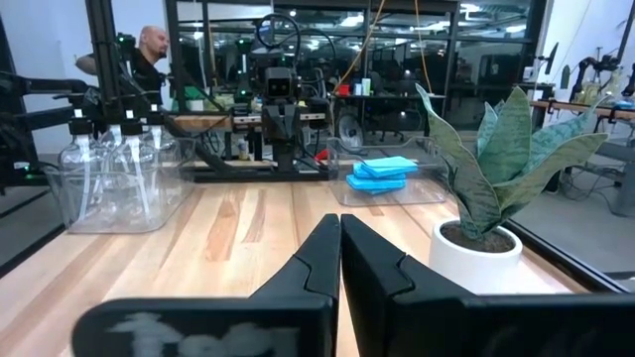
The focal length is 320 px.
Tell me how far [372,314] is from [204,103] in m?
1.932

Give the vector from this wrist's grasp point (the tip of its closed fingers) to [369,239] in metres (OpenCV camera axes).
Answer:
(0.003, -0.003, -0.024)

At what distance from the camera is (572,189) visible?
3.082 meters

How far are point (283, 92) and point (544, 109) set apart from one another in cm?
373.7

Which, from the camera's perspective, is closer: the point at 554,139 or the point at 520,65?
the point at 554,139

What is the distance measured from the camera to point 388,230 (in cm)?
53.1

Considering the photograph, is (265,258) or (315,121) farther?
(315,121)

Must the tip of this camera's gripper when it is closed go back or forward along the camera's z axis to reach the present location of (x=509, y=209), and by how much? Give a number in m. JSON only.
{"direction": "forward", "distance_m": 0.233}

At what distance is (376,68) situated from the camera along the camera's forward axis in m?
4.092

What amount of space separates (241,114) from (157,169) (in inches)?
7.48

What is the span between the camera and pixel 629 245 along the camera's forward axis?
7.062 feet

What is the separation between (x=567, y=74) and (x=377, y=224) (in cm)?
363.0

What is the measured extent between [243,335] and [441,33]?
4889 millimetres

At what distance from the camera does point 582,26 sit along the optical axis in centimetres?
348.5

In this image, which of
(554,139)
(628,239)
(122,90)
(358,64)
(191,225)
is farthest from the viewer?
(358,64)

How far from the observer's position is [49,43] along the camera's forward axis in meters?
3.021

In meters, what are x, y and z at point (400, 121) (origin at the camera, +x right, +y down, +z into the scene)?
(1.124, -0.763, 4.315)

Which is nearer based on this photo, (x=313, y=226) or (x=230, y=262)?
(x=230, y=262)

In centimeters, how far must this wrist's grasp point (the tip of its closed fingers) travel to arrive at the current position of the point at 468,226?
30.1

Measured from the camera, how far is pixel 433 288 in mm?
61

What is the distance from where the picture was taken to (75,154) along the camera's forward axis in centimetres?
47.3

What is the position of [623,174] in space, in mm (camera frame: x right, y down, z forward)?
(2596, -38, 2698)

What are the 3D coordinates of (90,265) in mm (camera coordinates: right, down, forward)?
(-296, 114, 420)

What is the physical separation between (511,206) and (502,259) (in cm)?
5.6

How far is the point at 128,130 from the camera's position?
56.1cm

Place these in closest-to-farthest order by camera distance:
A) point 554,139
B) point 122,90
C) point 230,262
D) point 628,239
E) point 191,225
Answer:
point 554,139 → point 230,262 → point 191,225 → point 122,90 → point 628,239

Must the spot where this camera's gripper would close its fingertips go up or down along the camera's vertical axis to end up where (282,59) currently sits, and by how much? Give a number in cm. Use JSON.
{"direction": "up", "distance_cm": 24.6}
